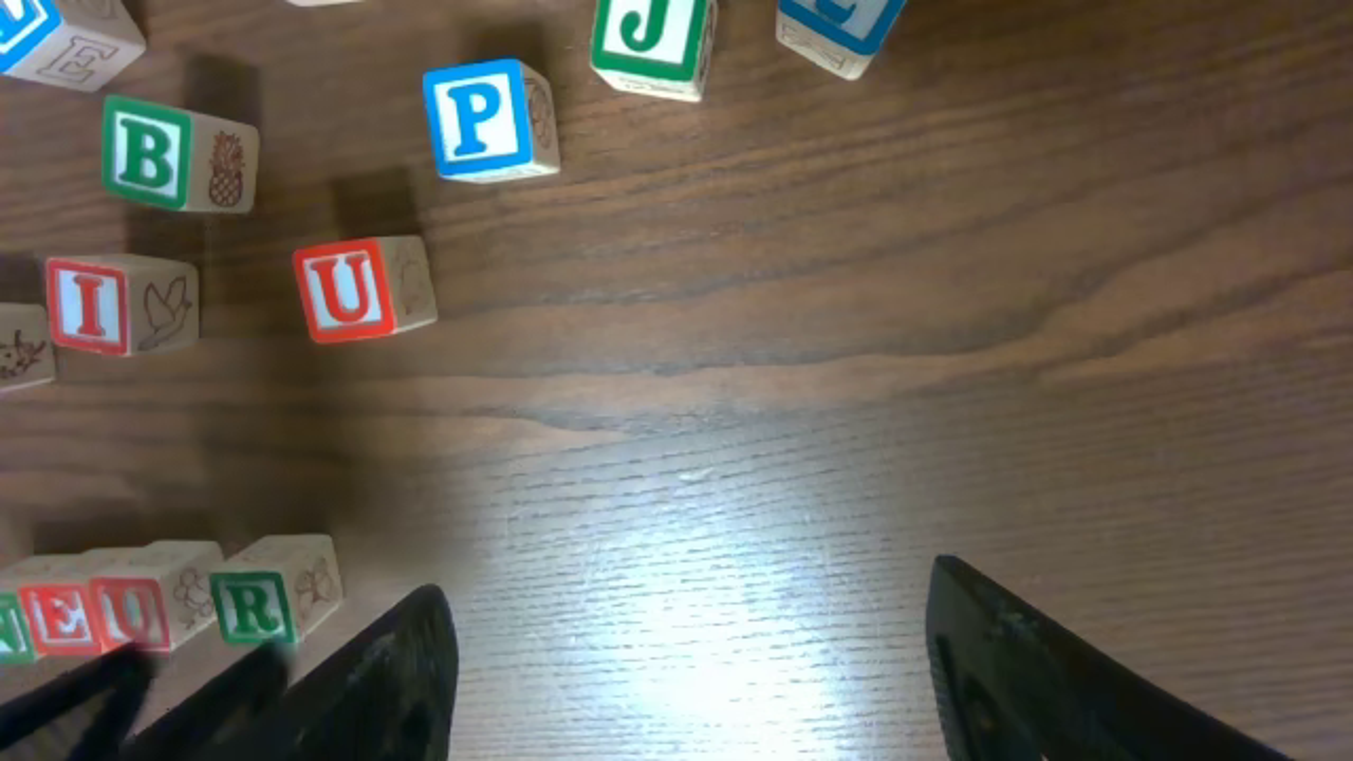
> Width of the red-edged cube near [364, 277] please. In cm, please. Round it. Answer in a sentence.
In reality, the red-edged cube near [364, 277] is 4 centimeters wide.
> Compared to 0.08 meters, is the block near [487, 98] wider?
No.
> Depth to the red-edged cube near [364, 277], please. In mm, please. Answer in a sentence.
The red-edged cube near [364, 277] is at a depth of 212 millimeters.
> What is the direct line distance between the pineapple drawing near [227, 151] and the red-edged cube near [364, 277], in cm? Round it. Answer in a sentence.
The distance from the pineapple drawing near [227, 151] to the red-edged cube near [364, 277] is 7 centimeters.
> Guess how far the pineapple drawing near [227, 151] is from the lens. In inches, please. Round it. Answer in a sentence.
In this image, the depth of the pineapple drawing near [227, 151] is roughly 9 inches.
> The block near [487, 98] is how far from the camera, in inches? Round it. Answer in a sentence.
The estimated depth of the block near [487, 98] from the camera is 8 inches.
